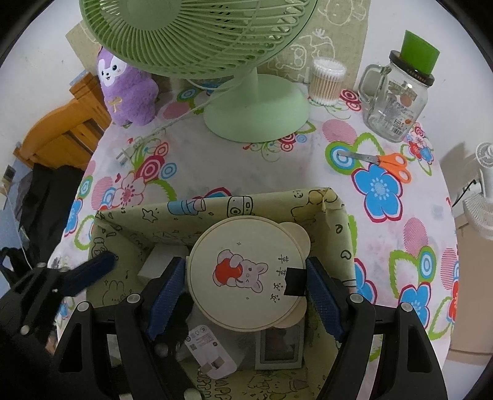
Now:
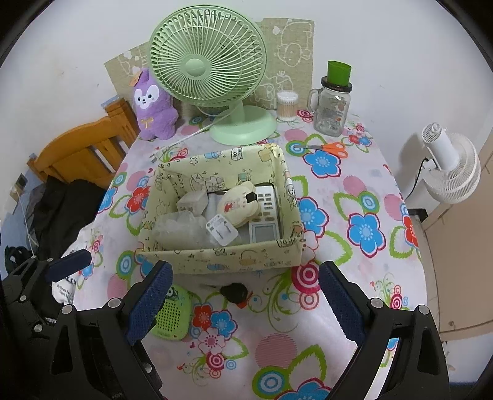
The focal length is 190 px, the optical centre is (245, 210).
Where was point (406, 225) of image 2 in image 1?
[453, 294]
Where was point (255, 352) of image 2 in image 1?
out of view
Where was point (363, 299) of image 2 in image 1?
on the gripper
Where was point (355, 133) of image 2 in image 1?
[415, 139]
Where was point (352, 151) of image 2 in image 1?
[415, 172]
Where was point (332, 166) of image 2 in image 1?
[392, 199]
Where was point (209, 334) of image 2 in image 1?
out of view
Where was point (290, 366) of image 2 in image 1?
out of view
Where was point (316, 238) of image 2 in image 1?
hidden
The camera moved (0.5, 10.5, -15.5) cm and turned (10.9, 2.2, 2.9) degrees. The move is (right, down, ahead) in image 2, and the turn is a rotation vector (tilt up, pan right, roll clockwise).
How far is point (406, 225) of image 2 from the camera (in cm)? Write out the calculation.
Match in image 1: (453, 294)
Lens distortion: too large to triangulate
Estimated depth ≈ 26.9 cm
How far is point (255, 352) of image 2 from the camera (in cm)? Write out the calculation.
Match in image 1: out of view, so can't triangulate
Estimated depth ≈ 20.6 cm
